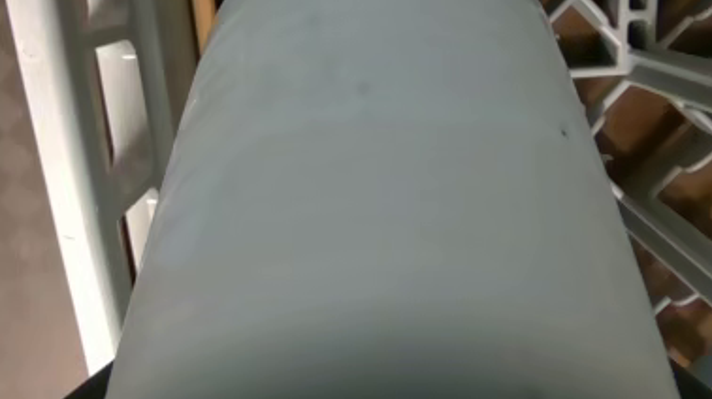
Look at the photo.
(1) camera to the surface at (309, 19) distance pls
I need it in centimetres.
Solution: 7.8 centimetres.
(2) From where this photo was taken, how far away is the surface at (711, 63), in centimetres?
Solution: 17.1 centimetres.
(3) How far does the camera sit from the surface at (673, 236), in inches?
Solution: 7.7 inches.
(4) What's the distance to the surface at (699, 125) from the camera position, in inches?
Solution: 8.3 inches.
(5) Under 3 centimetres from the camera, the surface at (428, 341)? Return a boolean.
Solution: False
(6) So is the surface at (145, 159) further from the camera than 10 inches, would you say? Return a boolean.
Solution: False
